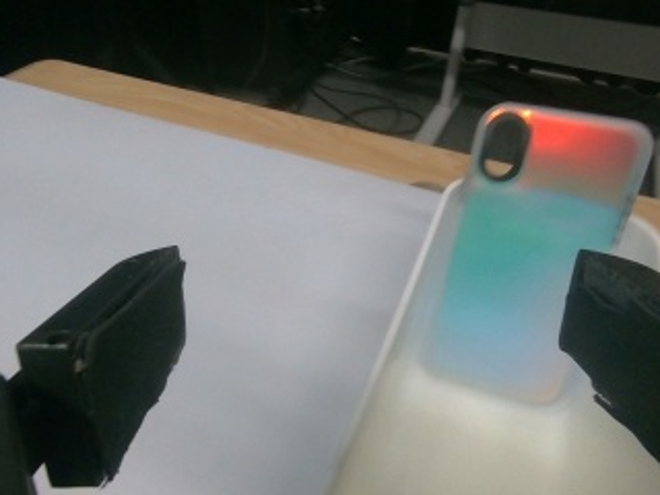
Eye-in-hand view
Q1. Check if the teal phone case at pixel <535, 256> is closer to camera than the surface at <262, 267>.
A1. yes

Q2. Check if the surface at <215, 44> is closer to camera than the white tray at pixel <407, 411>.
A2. no

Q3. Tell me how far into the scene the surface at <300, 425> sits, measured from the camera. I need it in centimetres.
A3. 23.4cm

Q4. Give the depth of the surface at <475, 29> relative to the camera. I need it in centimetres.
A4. 149.3cm

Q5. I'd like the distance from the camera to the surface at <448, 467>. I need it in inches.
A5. 8.7in

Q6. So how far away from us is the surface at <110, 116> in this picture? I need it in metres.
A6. 0.454m

